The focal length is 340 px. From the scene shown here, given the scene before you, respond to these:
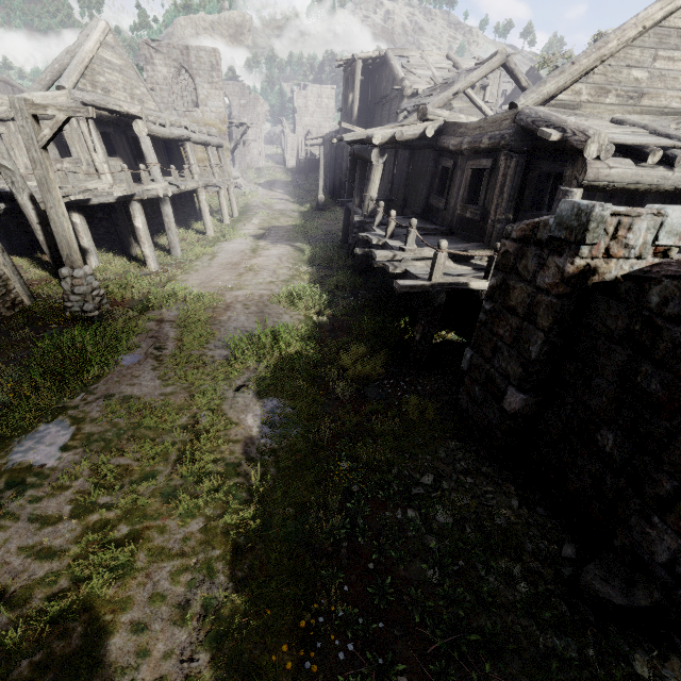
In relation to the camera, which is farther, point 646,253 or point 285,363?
point 285,363

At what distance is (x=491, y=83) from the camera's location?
2469 centimetres

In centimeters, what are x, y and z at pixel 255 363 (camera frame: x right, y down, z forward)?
(-165, 45, 663)

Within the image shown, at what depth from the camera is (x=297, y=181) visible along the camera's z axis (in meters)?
40.9

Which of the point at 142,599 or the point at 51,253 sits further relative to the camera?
the point at 51,253

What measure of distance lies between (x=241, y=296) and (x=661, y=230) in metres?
9.35

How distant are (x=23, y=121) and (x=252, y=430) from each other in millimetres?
8199

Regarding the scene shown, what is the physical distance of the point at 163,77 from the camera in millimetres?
27906

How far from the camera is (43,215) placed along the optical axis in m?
10.1

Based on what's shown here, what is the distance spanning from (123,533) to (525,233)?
5.90 meters

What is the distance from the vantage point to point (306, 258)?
49.3 feet

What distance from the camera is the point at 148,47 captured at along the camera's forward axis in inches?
1059

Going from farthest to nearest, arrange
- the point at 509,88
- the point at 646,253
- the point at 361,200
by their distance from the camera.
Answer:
the point at 509,88 → the point at 361,200 → the point at 646,253

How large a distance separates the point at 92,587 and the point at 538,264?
587cm

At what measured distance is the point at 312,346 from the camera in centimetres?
741

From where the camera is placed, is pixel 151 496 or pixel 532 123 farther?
pixel 532 123

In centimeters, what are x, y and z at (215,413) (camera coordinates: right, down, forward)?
(-201, 117, 546)

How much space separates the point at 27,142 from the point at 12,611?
8.76m

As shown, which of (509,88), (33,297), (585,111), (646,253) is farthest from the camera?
(509,88)

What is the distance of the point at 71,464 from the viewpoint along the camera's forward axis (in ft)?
14.6

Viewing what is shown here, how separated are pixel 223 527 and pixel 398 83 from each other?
26.7m

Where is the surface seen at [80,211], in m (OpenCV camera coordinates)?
(-9.29, -4.62, 12.16)

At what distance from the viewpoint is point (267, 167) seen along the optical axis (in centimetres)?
5253
